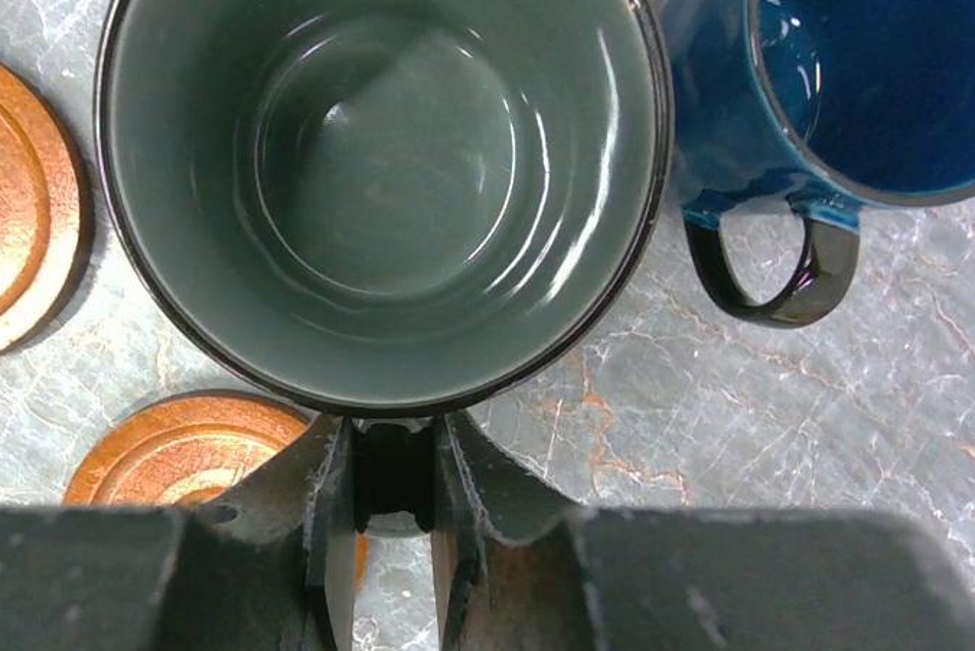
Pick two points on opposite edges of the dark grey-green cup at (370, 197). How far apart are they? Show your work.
Physical size ~ 8.6 cm
Edges: (108, 197), (658, 197)
Apparent size = 658 - 108 = 550 px
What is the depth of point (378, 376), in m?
0.107
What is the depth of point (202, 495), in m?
0.225
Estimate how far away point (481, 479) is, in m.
0.088
